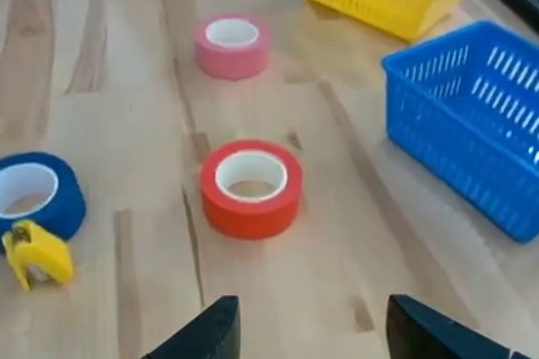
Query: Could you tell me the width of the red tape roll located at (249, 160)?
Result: 6 centimeters
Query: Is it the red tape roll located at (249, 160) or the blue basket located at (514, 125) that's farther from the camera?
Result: the blue basket
